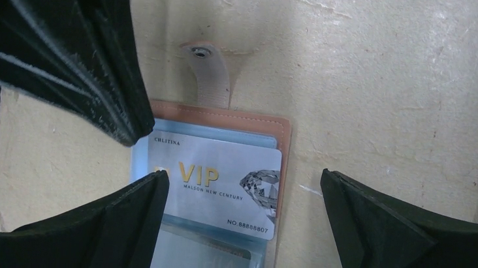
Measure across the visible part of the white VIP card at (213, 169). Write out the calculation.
True size ~ 5.3 cm
Opposite edges: (205, 224), (218, 140)
Apparent size = sqrt((218 - 205)**2 + (224 - 140)**2) = 85 px
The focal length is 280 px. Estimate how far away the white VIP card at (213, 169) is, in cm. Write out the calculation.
Distance = focal length * true size / apparent size = 280 * 5.3 / 85 = 17.5 cm
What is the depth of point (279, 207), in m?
0.166
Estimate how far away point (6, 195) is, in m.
0.232
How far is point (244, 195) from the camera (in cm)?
16.3
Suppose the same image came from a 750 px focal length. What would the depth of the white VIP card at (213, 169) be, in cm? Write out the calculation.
Distance = focal length * true size / apparent size = 750 * 5.3 / 85 = 46.8 cm
